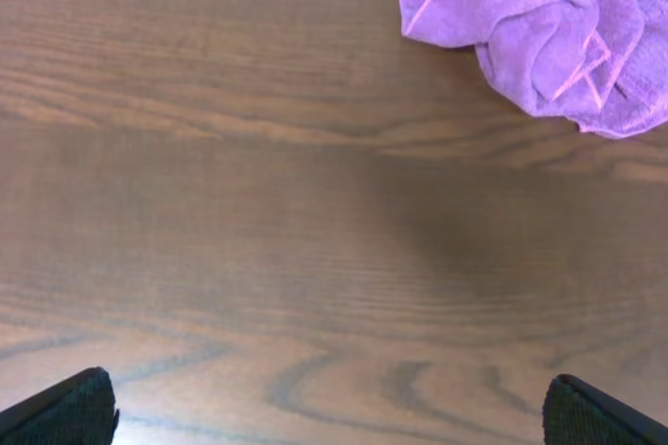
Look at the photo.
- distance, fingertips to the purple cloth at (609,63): 447 mm.
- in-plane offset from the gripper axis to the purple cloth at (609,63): Right 256 mm / up 55 mm.
